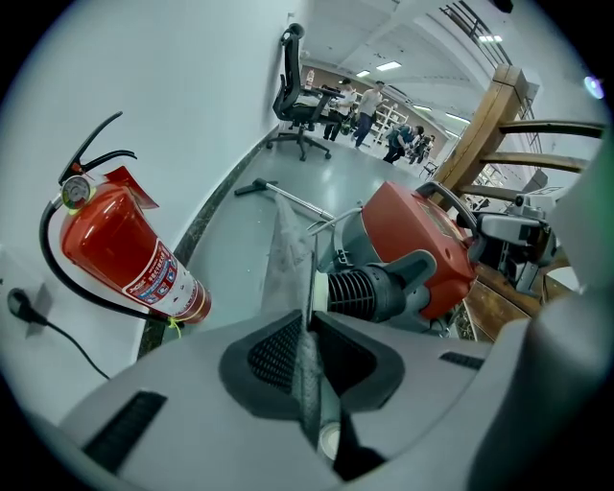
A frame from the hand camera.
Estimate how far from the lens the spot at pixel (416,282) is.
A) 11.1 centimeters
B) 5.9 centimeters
A
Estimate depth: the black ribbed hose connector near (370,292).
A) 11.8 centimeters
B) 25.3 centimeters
A
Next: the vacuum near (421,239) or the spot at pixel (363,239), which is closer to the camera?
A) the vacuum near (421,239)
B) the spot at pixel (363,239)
A
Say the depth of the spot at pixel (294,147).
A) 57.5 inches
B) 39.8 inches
A
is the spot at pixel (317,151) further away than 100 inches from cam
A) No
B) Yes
A
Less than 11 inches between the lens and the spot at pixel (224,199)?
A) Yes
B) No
B
